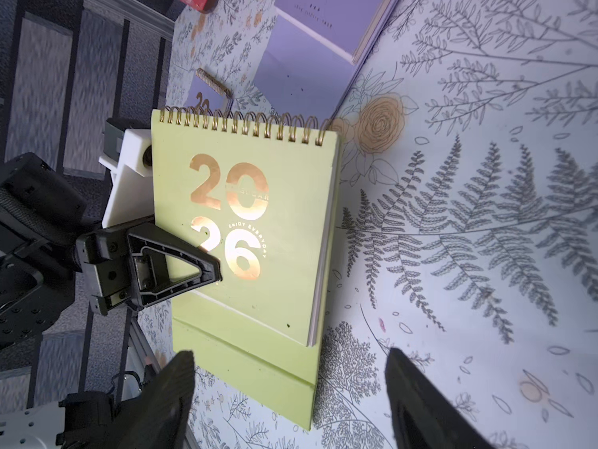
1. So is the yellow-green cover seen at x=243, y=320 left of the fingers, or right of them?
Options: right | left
left
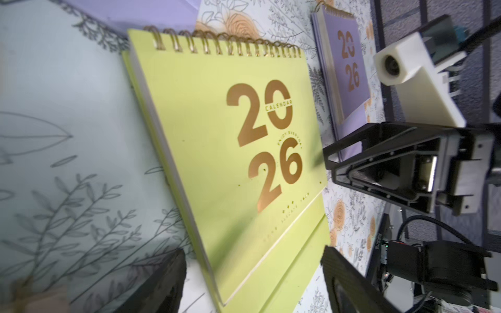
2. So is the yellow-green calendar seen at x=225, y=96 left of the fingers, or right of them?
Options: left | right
left
